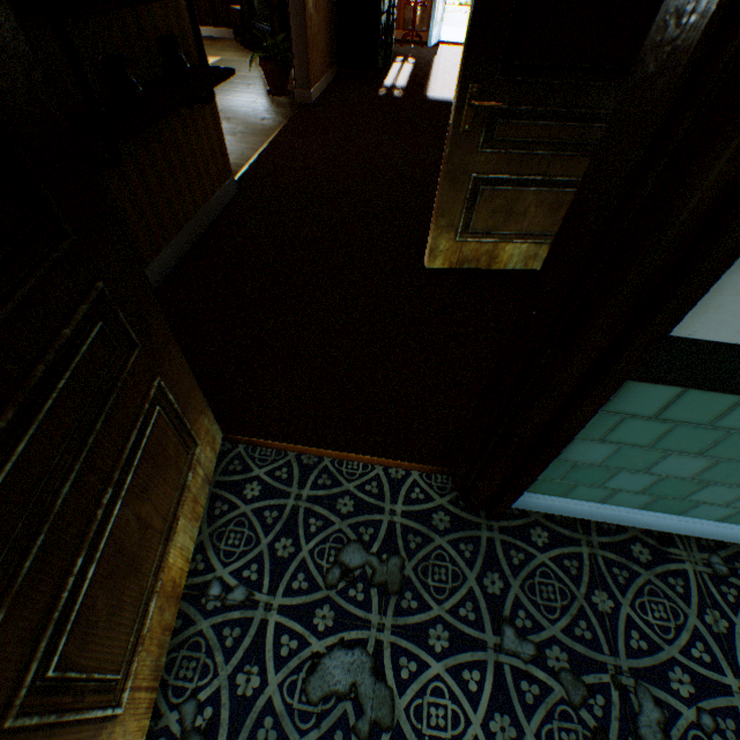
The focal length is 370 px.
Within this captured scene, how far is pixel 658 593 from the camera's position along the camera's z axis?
1.54 m

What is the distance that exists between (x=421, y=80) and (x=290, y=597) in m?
8.40

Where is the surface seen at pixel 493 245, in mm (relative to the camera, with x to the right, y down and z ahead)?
(948, -957, 2850)

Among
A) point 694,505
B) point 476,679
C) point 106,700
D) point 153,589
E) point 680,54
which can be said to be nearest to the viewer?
point 680,54

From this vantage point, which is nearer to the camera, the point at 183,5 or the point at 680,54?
the point at 680,54

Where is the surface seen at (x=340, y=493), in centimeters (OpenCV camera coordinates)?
(-14, 58, 175)

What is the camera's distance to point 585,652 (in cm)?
140

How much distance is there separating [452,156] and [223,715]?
2.94 meters

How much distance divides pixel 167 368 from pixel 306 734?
1321mm

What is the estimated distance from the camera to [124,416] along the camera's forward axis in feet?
3.53

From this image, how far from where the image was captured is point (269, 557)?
1.56 m

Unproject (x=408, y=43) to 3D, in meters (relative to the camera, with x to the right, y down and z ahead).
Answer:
(0.96, -8.13, 9.21)

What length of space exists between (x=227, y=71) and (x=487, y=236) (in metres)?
2.18

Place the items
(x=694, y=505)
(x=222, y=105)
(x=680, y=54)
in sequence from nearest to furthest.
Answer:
1. (x=680, y=54)
2. (x=694, y=505)
3. (x=222, y=105)

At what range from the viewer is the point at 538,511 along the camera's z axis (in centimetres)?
174

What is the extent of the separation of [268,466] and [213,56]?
29.9 feet

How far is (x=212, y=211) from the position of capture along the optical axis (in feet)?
10.7

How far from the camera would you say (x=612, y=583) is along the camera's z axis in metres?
1.56

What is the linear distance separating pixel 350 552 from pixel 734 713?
1461 mm

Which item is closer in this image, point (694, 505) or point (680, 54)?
point (680, 54)

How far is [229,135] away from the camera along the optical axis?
464cm

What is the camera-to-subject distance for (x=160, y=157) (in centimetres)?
253
